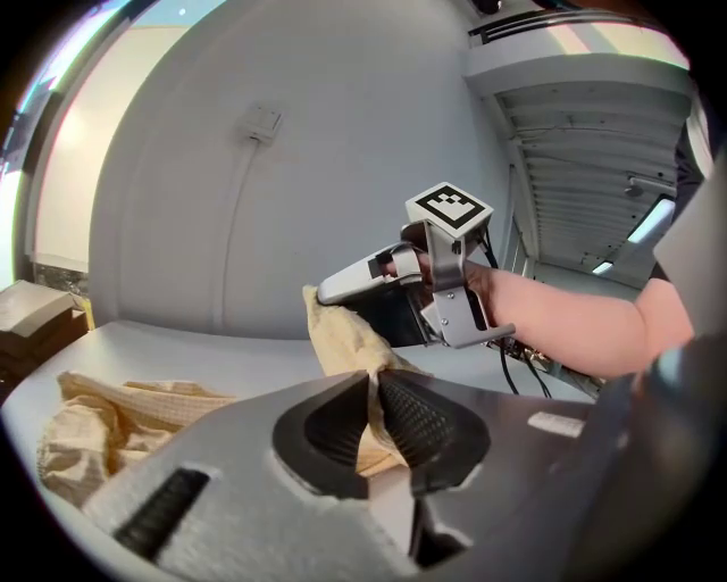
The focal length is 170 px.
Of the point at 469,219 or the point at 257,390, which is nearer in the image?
the point at 469,219

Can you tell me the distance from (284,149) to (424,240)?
438mm

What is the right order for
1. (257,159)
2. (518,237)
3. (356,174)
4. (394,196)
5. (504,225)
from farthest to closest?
1. (518,237)
2. (504,225)
3. (394,196)
4. (356,174)
5. (257,159)

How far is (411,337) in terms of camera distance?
17.2 centimetres

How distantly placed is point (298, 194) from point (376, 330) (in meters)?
0.394

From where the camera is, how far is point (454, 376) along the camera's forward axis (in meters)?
0.360

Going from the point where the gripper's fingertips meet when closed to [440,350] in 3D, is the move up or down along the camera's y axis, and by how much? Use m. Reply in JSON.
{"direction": "down", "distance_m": 0.149}

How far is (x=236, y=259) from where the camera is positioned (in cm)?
34.2

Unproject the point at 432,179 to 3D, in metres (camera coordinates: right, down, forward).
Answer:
(0.276, -0.464, 0.630)

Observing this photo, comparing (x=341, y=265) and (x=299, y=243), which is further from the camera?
(x=341, y=265)

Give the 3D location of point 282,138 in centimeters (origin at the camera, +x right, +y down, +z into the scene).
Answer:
(-21.2, -37.6, 32.0)

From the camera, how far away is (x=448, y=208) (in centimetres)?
14.1

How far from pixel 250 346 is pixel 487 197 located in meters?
1.541

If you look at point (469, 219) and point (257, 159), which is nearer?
point (469, 219)

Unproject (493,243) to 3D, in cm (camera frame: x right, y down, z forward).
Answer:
(106.1, -37.4, 122.8)

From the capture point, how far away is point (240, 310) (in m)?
0.366

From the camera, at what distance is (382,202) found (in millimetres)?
523

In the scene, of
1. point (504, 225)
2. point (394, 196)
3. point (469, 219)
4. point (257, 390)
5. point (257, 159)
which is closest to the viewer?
point (469, 219)

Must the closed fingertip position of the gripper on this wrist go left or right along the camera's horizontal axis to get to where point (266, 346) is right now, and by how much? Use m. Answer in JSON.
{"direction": "left", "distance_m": 0.236}

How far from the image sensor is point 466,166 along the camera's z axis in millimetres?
767

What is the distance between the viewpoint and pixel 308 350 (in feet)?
1.237

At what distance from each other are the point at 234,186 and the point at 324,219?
23.7 centimetres

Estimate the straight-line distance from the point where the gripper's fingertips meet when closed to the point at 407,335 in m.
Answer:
0.071

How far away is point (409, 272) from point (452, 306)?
0.045 metres

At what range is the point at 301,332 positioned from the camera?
18.22 inches

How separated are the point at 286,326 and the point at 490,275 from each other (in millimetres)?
463

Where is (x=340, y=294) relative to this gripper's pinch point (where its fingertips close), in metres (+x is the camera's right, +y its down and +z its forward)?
(-0.032, -0.047, 0.044)
